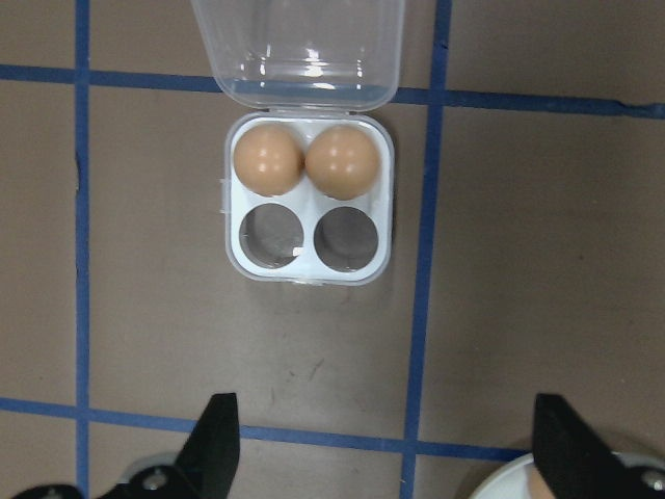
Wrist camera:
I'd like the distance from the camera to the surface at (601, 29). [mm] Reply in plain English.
Relative to the camera, the surface at (601, 29) sits at a depth of 302 millimetres.
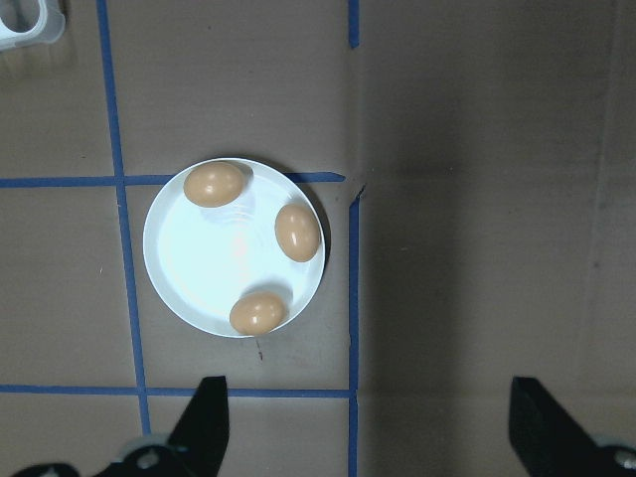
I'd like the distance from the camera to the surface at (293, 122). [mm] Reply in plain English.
Relative to the camera, the surface at (293, 122) sits at a depth of 446 millimetres.
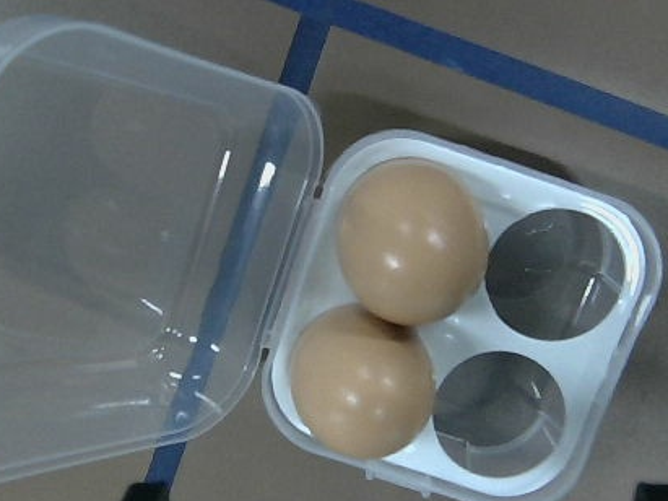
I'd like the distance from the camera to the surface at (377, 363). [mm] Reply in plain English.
Relative to the camera, the surface at (377, 363) sits at a depth of 196 millimetres.
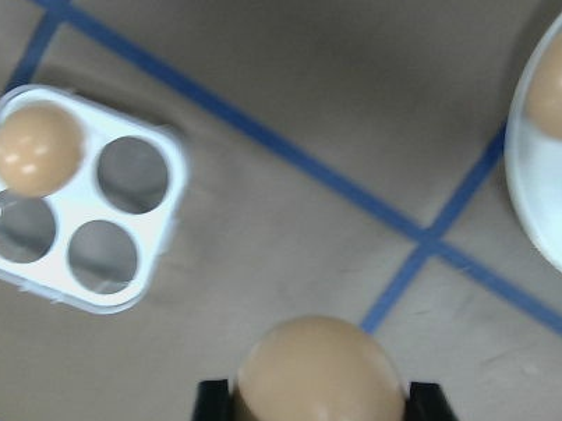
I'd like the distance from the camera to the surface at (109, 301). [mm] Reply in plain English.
Relative to the camera, the surface at (109, 301) sits at a depth of 346 millimetres.
